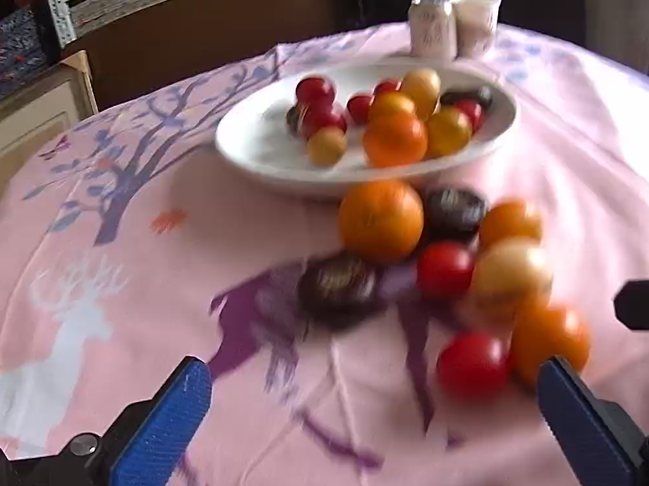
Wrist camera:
Measured lengthwise in real life, which is shorter, the dark wrinkled fruit at (337, 289) or the red tomato at (474, 362)? Format: JSON

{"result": "red tomato"}

Toward the dark wrinkled fruit at (337, 289): must the red tomato at (474, 362) shift left or right in the frame? Format: JSON

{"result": "left"}

Look at the dark wrinkled fruit at (337, 289): is the paper cup to its left or its right in the photo? Format: JSON

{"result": "right"}

Is the width of the large orange at (380, 216) larger than 3 cm? Format: JSON

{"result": true}

